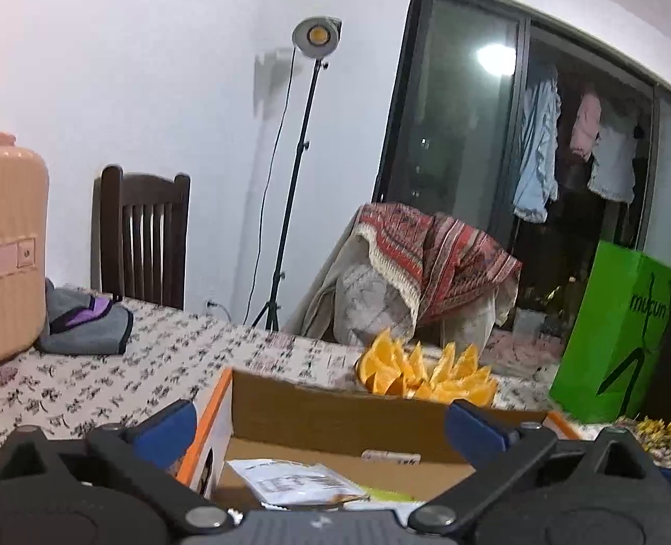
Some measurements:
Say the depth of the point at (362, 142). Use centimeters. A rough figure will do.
177 centimeters
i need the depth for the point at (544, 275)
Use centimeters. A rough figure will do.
284 centimeters
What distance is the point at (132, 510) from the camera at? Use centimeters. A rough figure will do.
5 centimeters
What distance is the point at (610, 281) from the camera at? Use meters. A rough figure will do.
0.48 meters
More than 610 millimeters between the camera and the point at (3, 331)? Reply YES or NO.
NO
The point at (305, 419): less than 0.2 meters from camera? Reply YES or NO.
NO
